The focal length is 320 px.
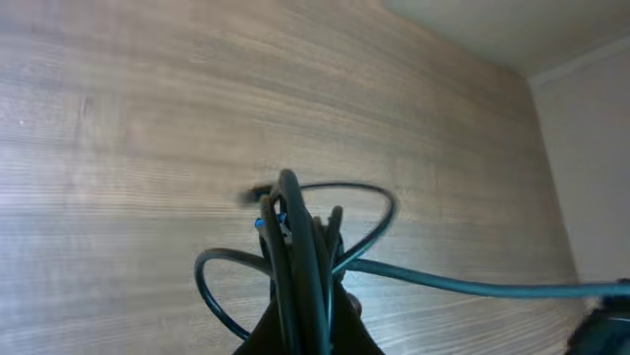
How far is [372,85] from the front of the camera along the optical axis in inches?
19.34

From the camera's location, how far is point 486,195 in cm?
59.5

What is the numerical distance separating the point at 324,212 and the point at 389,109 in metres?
0.214

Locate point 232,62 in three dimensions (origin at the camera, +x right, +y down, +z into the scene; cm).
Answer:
(-9.5, -13.3, 36.5)

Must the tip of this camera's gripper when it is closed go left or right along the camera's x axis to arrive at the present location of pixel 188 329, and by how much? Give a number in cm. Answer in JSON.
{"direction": "left", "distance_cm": 10.9}

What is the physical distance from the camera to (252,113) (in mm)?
362

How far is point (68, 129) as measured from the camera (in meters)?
0.262

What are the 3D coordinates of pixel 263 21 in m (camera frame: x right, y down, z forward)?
(-0.066, -0.200, 0.404)

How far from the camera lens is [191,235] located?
29.5 cm

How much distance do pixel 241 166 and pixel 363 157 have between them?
7.03 inches

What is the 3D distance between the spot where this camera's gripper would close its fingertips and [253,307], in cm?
24.0

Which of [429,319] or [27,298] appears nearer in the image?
[27,298]

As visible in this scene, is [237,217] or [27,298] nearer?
[27,298]

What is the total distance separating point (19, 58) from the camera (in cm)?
25.6

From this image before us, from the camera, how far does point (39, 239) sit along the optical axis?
236 mm

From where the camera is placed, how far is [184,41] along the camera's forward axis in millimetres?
339

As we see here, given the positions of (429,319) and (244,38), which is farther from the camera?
(429,319)

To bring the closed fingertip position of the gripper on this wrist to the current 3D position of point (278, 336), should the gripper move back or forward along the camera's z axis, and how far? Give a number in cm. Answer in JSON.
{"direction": "back", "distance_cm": 3.6}

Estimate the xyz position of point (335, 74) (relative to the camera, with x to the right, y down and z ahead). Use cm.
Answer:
(2.8, -14.7, 45.2)

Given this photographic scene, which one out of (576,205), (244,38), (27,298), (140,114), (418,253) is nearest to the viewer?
(27,298)

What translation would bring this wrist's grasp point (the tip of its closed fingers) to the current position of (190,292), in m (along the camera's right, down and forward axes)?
(-0.110, 0.067, 0.187)

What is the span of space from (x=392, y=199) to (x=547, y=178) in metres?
0.553

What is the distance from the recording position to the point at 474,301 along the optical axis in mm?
499

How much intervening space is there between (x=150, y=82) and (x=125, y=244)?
0.154 meters

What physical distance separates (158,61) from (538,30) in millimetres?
737

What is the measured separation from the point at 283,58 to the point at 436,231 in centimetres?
33.5

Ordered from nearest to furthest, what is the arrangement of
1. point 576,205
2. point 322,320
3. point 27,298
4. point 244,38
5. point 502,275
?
point 322,320 < point 27,298 < point 244,38 < point 502,275 < point 576,205
